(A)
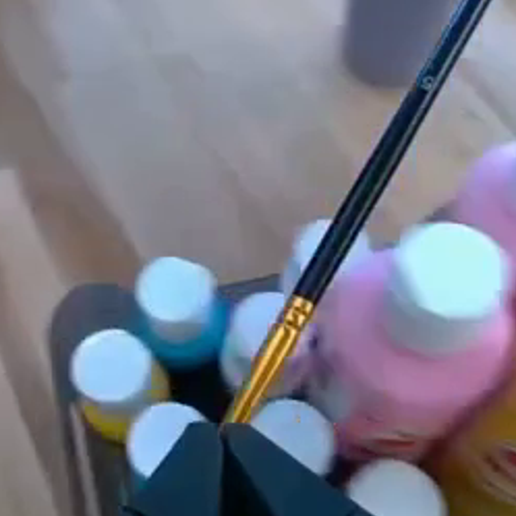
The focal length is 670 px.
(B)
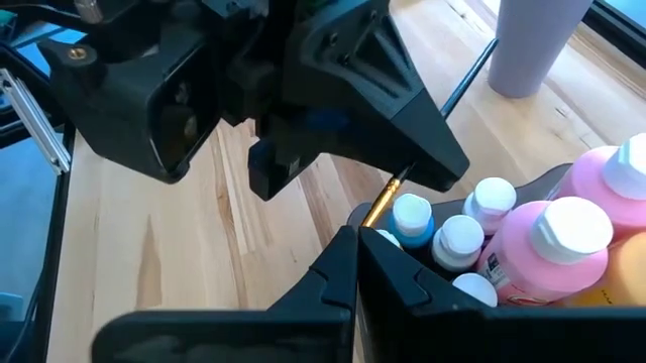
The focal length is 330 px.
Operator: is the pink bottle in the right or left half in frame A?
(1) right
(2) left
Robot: (1)
